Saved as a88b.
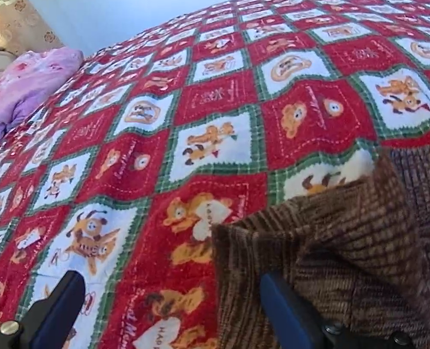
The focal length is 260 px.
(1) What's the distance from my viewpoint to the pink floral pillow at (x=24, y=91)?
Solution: 0.72 m
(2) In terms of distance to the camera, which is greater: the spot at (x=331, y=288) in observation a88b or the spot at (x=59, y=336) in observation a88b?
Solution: the spot at (x=331, y=288) in observation a88b
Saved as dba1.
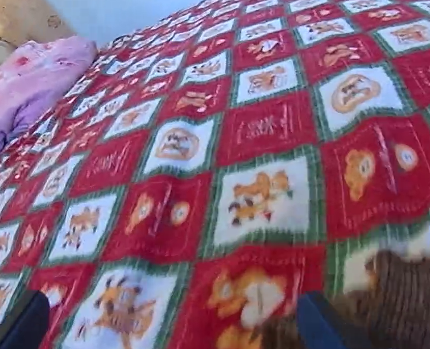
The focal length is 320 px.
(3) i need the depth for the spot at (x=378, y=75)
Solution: 0.26 m
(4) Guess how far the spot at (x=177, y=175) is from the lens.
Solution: 0.30 m
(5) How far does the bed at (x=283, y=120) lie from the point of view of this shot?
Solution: 0.29 m
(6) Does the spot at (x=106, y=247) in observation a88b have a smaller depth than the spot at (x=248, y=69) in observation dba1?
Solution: yes
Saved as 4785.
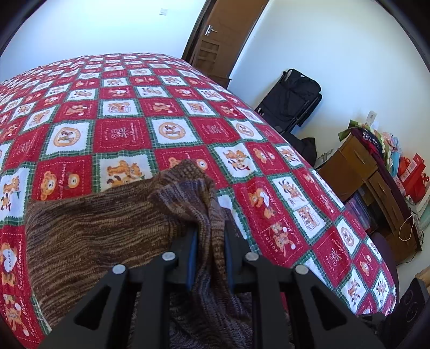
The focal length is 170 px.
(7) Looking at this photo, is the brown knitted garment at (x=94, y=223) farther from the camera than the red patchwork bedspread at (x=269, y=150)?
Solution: no
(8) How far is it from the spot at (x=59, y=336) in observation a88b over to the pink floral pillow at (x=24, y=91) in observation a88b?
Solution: 0.97 m
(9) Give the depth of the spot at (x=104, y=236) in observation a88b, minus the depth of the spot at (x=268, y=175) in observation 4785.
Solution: -0.12 m
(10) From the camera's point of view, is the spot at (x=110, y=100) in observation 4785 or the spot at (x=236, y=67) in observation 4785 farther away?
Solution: the spot at (x=236, y=67) in observation 4785
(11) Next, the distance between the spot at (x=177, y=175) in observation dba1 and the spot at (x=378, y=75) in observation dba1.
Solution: 0.22 m
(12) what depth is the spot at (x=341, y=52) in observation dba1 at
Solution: 0.32 m
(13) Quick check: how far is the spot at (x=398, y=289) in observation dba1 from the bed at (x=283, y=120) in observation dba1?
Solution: 0.20 m
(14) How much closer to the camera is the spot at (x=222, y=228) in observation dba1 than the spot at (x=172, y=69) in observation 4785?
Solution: 0.29 m
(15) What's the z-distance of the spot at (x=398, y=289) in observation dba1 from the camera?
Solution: 0.13 m
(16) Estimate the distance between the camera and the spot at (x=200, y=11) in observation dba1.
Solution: 0.90 m
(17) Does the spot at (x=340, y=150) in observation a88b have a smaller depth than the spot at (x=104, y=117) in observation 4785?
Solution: yes
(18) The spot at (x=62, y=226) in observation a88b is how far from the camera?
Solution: 0.20 m
